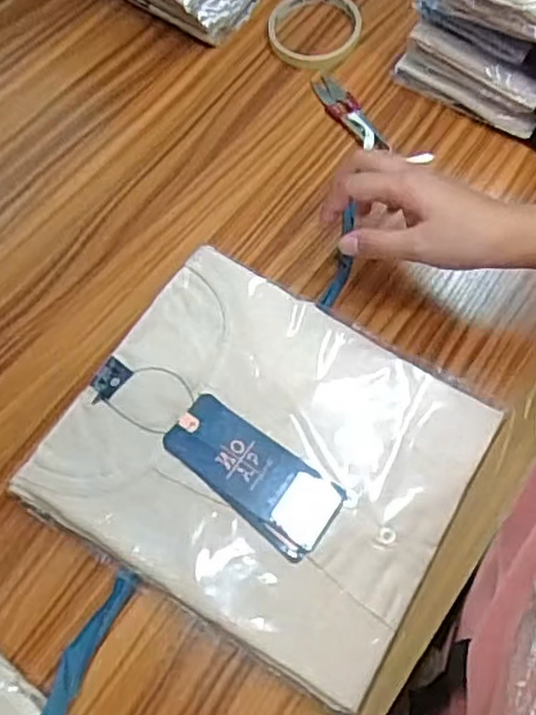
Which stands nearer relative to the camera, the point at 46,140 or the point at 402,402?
the point at 402,402

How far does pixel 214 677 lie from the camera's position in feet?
1.514

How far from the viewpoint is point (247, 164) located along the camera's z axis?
596mm

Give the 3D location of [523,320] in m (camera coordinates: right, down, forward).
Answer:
(0.196, -0.029, 0.533)

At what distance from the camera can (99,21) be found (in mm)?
635

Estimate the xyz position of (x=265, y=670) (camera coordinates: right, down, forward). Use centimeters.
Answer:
(0.0, 18.9, 45.8)

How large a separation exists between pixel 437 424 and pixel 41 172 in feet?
1.221

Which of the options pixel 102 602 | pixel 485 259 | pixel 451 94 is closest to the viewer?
pixel 485 259

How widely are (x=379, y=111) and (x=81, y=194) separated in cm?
26.0

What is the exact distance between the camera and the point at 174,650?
466 mm

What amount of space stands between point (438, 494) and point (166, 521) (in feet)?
0.573

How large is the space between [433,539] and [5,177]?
430 millimetres

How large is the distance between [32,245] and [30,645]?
0.280 metres

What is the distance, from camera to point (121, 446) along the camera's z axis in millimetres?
491

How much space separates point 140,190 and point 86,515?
25.9cm

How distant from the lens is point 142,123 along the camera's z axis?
0.603 meters

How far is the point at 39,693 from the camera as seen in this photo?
44.7 centimetres

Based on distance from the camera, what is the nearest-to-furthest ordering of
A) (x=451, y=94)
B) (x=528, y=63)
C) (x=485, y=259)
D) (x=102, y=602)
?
(x=485, y=259)
(x=102, y=602)
(x=528, y=63)
(x=451, y=94)

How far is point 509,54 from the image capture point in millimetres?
534

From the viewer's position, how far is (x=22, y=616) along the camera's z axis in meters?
0.480

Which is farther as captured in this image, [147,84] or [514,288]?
[147,84]

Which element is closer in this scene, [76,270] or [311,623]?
[311,623]

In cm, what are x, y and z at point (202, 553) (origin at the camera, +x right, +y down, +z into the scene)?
(-3.9, 12.0, 46.3)
